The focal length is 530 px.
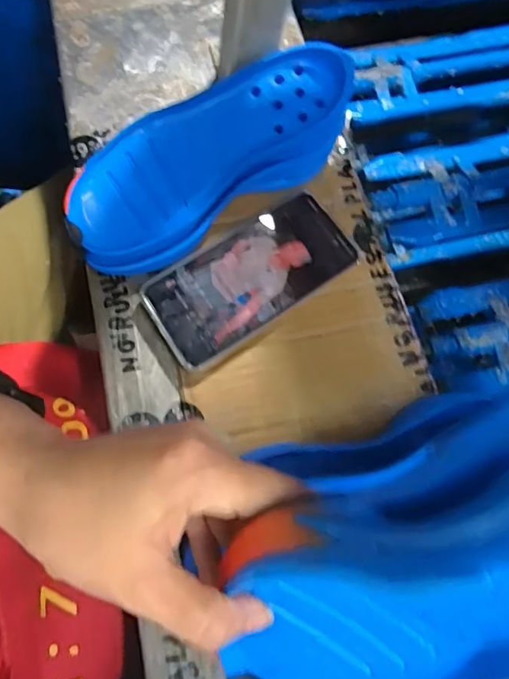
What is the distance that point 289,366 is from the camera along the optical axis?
0.411 metres

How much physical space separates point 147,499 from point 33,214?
444mm

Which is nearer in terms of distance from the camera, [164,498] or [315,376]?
[164,498]

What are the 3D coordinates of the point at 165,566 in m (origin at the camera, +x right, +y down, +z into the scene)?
(-0.037, 0.082, 0.218)

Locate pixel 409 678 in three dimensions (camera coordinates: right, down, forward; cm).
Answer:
(5.5, 12.3, 23.9)

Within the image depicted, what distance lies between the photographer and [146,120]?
0.371m

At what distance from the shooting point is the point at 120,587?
0.213m

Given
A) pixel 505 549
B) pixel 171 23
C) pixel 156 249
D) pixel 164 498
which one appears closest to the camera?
pixel 505 549

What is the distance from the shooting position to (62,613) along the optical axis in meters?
0.411

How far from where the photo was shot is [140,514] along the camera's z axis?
210mm

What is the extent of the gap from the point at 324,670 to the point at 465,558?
0.451 feet

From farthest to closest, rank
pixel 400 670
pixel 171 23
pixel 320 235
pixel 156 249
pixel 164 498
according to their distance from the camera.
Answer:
pixel 171 23 > pixel 320 235 > pixel 156 249 > pixel 400 670 > pixel 164 498

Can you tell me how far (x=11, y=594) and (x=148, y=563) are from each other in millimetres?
233

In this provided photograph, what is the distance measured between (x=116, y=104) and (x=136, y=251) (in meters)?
0.171

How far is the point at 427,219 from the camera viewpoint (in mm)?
496

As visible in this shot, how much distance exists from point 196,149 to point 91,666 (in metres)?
0.383

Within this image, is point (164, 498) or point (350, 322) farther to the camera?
point (350, 322)

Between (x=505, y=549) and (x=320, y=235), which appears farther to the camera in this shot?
(x=320, y=235)

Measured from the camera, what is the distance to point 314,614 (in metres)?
0.237

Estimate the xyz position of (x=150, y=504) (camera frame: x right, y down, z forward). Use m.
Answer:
(-0.041, 0.058, 0.209)

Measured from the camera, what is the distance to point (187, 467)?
8.22 inches

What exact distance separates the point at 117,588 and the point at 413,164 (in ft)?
1.451

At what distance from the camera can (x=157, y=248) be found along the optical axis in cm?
37.9
